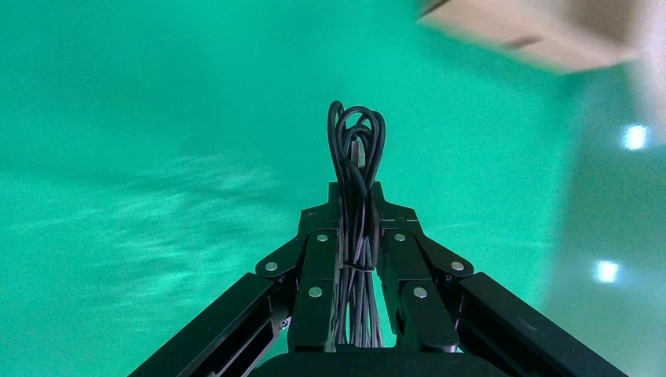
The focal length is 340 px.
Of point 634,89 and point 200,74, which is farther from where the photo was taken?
point 634,89

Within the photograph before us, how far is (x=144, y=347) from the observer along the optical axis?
23.6cm

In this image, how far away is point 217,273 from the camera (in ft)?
0.813

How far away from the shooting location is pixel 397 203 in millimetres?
290

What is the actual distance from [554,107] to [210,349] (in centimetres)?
37.8

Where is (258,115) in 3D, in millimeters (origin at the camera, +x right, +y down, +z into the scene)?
(-55, -55, 245)

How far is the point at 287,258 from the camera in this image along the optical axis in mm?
104

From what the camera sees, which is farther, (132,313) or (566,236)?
(566,236)

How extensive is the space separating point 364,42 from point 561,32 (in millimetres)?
180

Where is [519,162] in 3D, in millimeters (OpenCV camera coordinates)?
(178, -29, 329)

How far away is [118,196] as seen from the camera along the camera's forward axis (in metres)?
0.220

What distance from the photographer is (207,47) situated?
0.748 feet

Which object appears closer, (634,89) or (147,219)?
(147,219)

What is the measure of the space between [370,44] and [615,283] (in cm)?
40.3

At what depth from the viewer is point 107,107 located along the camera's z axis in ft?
0.699

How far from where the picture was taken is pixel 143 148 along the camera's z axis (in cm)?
22.2

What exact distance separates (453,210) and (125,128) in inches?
10.41
